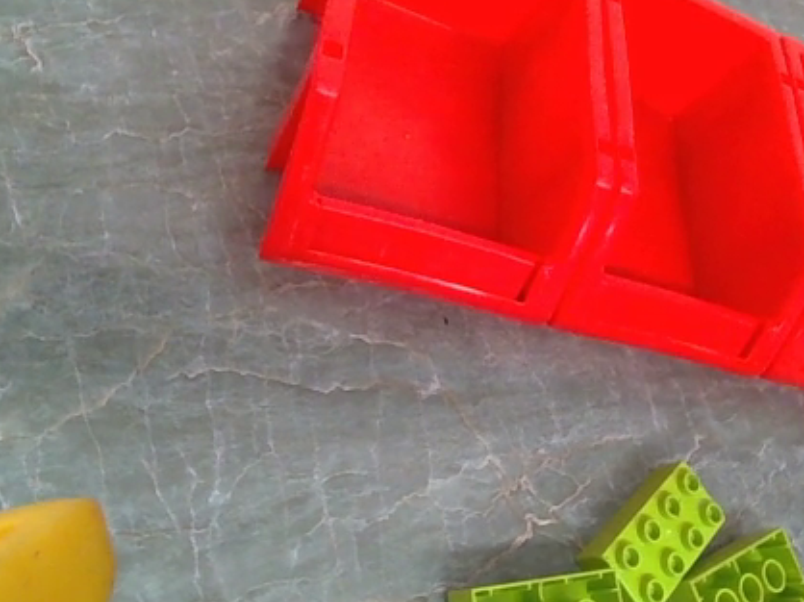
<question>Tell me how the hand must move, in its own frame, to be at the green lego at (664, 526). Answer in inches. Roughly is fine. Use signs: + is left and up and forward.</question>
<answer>-3, -6, 6</answer>
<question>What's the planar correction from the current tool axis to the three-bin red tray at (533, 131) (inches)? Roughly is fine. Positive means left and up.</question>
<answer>-1, -1</answer>
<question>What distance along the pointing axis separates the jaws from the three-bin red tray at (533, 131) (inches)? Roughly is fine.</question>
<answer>11</answer>
